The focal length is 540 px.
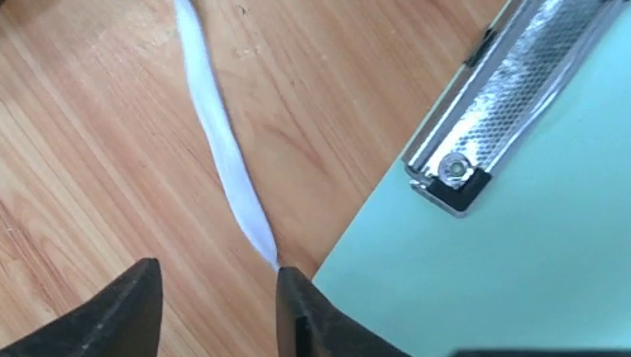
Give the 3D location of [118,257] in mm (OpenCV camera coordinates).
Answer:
(-80, 32, 211)

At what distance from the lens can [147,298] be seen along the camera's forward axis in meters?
0.13

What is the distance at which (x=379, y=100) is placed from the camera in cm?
19.6

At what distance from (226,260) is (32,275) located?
0.284ft

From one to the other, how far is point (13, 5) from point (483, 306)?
0.21 metres

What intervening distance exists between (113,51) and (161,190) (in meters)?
0.06

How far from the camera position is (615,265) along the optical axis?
0.20m

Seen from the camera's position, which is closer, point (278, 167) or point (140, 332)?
point (140, 332)

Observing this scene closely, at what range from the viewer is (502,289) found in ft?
0.66

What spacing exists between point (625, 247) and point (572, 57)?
0.07m

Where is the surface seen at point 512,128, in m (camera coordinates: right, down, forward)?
(0.064, -0.016, 0.189)

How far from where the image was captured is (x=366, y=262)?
0.20 metres

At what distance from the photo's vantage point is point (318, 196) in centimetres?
20.2

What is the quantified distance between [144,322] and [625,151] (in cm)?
16.1

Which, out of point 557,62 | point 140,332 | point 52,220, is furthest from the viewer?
point 52,220

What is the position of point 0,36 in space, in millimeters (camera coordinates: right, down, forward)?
(-124, -57, 202)

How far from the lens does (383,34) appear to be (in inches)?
7.60

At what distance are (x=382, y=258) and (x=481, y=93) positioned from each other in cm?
6.5

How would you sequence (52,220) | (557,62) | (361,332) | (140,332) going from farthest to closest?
(52,220) → (557,62) → (140,332) → (361,332)

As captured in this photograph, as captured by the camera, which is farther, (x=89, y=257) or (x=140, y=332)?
(x=89, y=257)

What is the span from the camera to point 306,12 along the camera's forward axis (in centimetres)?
19.4

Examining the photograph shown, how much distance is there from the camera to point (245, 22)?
195 mm
